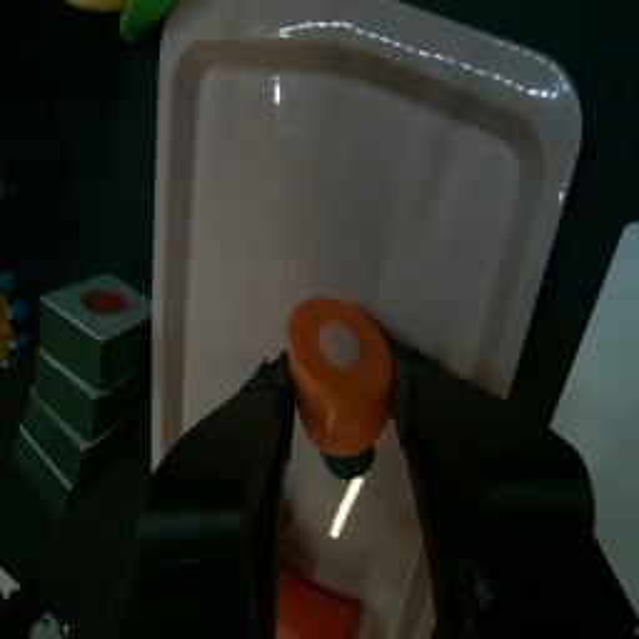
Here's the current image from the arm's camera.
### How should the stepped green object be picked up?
Grip opposite sides and lift it straight up.

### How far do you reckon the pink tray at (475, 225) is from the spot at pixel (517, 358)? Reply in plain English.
Straight-line distance, the pink tray at (475, 225) to the spot at pixel (517, 358): 1.4 inches.

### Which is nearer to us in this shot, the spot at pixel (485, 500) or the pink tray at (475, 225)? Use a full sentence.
The spot at pixel (485, 500) and the pink tray at (475, 225) differ in depth, and the closer of them is the spot at pixel (485, 500).

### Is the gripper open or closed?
The gripper is partly open, with its fingers closed around an orange object.

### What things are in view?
There is a pale tray, an orange object with a green end, a stepped green tower, a red object, a white item at the right, and parts of a few colorful things at the left and top edges.

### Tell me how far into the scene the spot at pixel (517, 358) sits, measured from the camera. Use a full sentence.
The spot at pixel (517, 358) is at a depth of 5.1 inches.

